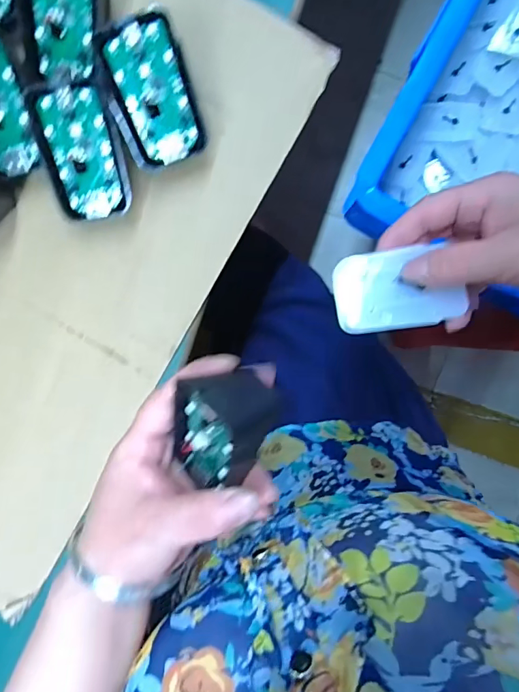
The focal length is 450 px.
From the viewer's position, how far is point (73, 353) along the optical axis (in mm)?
298

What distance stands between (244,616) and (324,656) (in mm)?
44

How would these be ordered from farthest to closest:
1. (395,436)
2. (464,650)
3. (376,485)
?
(395,436) → (376,485) → (464,650)

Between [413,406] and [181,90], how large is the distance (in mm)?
353

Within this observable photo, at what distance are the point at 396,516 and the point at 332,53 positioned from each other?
264 mm

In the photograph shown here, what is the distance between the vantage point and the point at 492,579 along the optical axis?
0.674 ft

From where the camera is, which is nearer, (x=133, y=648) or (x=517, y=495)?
(x=133, y=648)

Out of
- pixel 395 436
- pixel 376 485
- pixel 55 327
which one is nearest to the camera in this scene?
pixel 55 327

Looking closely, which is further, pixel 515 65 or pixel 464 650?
pixel 515 65

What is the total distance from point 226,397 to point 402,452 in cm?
24.1

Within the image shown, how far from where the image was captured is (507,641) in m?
0.184

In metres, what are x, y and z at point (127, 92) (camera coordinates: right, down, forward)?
(-0.073, -0.138, 0.250)

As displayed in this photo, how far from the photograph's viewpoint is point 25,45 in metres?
0.254

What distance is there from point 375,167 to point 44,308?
28.6cm

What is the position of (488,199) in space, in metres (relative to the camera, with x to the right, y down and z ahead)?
(0.117, -0.074, 0.235)

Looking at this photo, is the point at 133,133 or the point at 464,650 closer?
the point at 464,650

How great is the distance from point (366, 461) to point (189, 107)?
0.274 metres

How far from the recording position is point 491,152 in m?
0.481

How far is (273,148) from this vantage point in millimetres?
274

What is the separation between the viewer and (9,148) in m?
0.263

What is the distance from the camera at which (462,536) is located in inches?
9.00

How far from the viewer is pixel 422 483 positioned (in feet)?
1.165

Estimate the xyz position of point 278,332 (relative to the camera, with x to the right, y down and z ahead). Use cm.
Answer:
(2.0, -1.4, 47.9)
